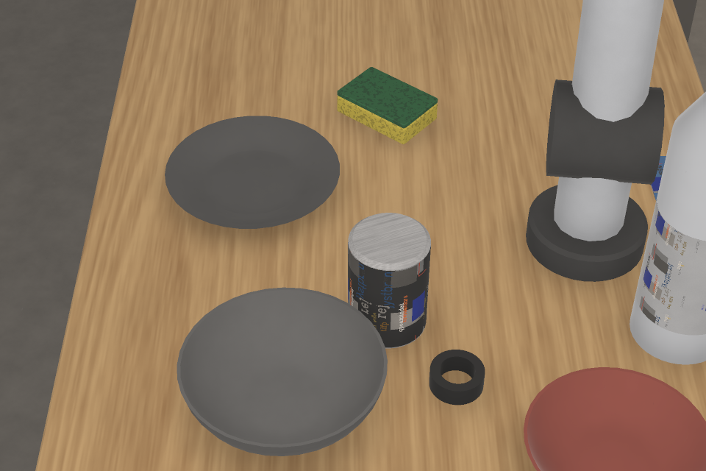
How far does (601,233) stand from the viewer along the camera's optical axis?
1237 millimetres

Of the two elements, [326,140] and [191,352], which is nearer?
[191,352]

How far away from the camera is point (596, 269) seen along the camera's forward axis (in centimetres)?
123.5

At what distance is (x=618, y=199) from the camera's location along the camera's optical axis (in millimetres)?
1213

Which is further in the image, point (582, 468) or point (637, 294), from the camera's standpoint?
point (637, 294)

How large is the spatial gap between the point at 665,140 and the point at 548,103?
0.457 ft

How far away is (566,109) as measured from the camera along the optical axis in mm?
1156

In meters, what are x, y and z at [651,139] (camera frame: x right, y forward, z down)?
(0.269, 1.147, -0.086)

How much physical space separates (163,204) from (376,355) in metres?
0.33

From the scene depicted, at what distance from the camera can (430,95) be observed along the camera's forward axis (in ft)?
4.67

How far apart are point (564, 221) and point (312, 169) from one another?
28.1cm

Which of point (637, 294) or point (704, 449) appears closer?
point (704, 449)

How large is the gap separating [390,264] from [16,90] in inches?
72.70

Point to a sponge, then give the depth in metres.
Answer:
[387,104], 1.410 metres

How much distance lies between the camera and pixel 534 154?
4.571 ft

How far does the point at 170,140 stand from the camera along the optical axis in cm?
141.0

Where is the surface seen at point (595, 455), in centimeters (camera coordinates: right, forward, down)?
(20.8, 109.3, 18.8)

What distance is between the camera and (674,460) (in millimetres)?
1083
